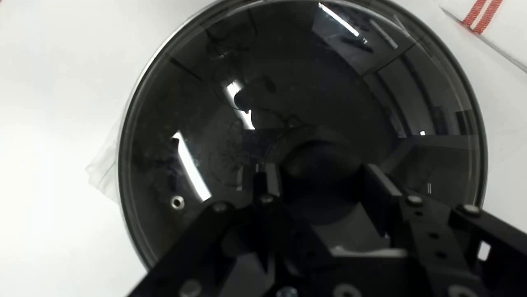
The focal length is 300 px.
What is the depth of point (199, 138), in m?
0.210
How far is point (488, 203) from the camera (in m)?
0.335
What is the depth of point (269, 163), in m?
0.169
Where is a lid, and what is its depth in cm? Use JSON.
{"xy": [319, 87], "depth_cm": 21.4}
